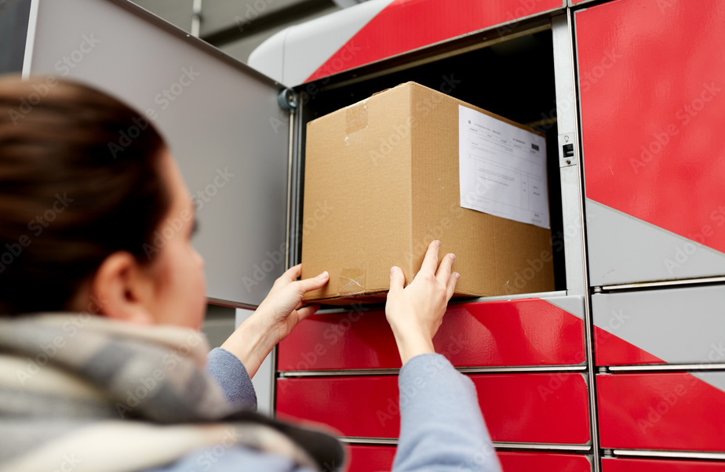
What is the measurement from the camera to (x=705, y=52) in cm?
127

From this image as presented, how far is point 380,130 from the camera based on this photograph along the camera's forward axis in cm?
142

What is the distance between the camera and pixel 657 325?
48.6 inches

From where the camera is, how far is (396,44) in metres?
1.66

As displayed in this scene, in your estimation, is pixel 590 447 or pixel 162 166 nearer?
pixel 162 166

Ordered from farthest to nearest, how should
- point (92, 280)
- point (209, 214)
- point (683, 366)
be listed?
point (209, 214) > point (683, 366) > point (92, 280)

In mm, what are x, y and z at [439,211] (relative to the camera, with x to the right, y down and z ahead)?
(166, -53, 1379)

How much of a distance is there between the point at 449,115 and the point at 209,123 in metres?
0.56

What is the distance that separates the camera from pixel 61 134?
2.00 feet

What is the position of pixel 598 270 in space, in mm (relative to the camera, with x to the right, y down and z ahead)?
(483, 71, 1316)

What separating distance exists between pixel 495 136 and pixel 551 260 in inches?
14.2

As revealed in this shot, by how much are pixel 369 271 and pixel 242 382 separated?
35 centimetres

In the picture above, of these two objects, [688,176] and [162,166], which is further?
[688,176]

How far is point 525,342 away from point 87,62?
105 centimetres

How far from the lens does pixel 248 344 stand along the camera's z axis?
1.43 m

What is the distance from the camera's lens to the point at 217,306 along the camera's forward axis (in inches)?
136

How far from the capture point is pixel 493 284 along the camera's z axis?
1461mm

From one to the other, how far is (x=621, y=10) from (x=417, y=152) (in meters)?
0.53

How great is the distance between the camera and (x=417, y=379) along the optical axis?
891mm

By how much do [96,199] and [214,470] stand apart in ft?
0.90

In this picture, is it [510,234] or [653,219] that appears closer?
[653,219]

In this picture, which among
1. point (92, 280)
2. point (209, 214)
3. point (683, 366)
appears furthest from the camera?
point (209, 214)

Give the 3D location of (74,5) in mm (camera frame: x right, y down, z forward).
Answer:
(-548, -439, 1219)
